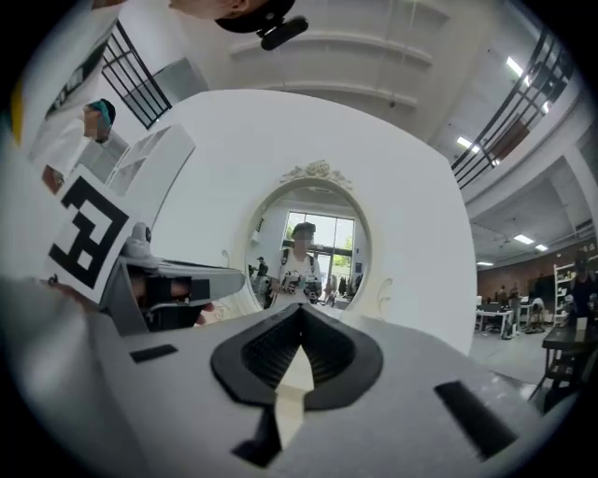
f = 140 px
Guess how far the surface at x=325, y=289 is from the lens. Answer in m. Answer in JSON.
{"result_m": 0.472}
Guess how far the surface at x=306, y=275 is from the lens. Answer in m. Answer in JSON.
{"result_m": 0.494}
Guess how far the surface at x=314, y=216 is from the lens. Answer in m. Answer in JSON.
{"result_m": 0.559}
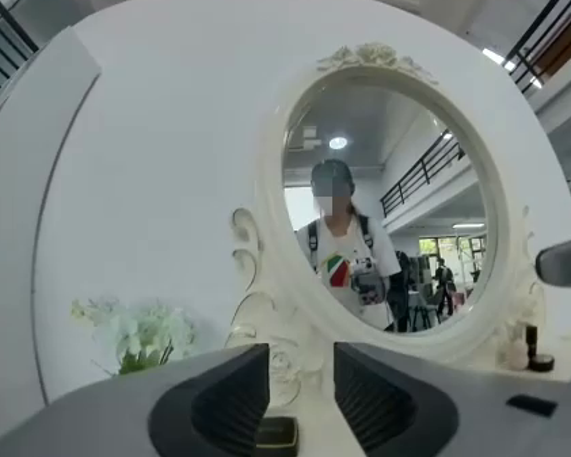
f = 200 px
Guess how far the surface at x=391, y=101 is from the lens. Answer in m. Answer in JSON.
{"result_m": 0.415}
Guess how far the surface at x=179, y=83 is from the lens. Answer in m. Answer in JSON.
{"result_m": 0.468}
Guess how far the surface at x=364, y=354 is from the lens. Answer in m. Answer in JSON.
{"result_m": 0.078}
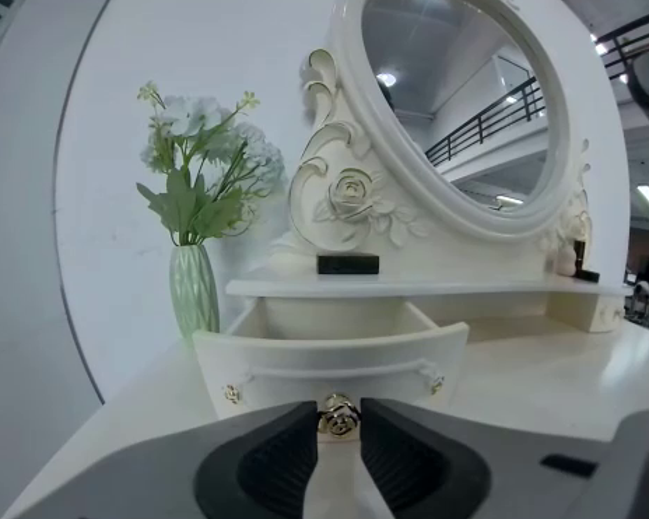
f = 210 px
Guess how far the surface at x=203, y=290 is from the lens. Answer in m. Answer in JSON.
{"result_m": 0.219}
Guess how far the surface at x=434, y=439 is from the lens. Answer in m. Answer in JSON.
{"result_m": 0.052}
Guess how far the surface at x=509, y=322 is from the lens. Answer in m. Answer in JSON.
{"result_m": 0.280}
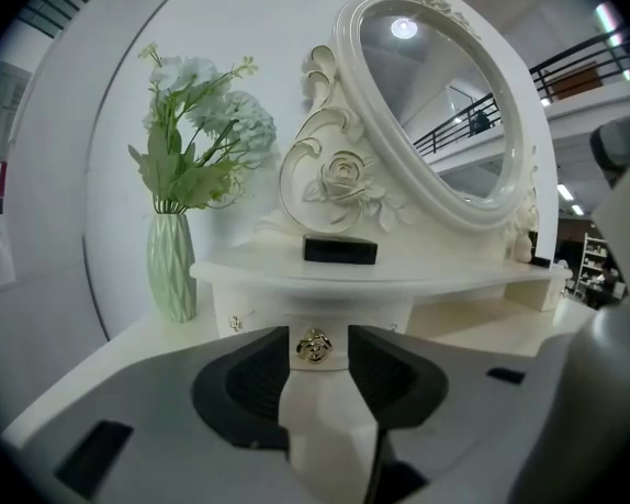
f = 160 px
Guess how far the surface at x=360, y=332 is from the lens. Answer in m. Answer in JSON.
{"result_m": 0.089}
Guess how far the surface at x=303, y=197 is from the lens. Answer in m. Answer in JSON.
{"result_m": 0.210}
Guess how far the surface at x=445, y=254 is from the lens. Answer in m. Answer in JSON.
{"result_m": 0.240}
